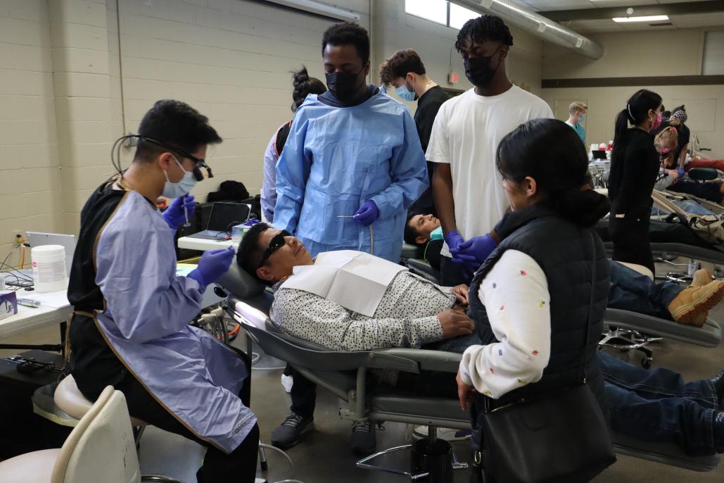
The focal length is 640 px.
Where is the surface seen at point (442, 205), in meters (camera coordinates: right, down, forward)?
(0.30, -0.14, 2.42)

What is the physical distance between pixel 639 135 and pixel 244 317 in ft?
7.87

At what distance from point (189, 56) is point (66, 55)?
1214 millimetres

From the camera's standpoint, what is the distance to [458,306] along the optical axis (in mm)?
2127

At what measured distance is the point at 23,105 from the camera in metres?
4.03

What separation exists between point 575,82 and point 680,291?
438 inches

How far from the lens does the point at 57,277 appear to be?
2.32 metres

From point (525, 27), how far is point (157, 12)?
566cm

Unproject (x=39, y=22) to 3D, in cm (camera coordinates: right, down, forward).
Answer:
(-204, -138, 404)

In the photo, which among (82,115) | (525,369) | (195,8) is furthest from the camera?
(195,8)

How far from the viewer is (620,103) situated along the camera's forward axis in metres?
12.3

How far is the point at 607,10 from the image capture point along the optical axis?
10299mm

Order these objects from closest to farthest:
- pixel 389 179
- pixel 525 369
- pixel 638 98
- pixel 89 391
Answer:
1. pixel 525 369
2. pixel 89 391
3. pixel 389 179
4. pixel 638 98

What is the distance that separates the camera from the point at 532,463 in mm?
1228

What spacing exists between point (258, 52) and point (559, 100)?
28.5 feet

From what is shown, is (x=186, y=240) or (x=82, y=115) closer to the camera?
(x=186, y=240)

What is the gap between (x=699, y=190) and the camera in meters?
5.79

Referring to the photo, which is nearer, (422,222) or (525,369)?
(525,369)

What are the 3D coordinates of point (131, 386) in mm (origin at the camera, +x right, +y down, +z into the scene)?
(-589, 372, 1631)

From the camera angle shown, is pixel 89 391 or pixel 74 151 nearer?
pixel 89 391

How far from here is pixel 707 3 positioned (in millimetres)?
9632

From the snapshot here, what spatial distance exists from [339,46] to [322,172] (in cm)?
45

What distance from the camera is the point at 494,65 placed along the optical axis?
2.26 m
